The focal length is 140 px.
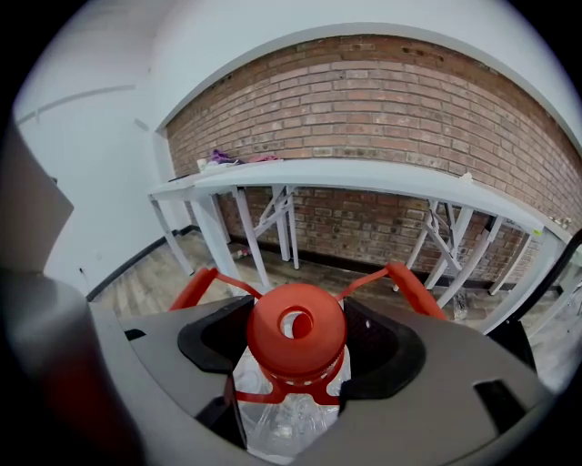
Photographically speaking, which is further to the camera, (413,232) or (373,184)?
(413,232)

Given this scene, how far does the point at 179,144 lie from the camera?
1.09 meters

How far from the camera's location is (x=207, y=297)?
820 mm

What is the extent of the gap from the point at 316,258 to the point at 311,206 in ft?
1.34

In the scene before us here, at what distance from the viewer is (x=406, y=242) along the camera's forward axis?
704 millimetres

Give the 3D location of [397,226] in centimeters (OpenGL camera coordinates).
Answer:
(58.7, 3.2, -68.6)

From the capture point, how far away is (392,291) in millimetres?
767

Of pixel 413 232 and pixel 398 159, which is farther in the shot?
pixel 413 232

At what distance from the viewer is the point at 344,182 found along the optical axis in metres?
0.17

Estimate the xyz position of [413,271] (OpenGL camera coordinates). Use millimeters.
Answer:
(816, -277, -764)

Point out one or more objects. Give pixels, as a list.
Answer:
- red cap (297,332)

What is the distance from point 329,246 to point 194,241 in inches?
62.64

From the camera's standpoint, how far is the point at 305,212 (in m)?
0.90

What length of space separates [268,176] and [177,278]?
1347mm

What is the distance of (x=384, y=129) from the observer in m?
0.49

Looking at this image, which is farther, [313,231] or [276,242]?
[276,242]

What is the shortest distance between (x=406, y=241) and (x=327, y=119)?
81.9 cm

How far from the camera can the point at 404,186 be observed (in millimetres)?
145
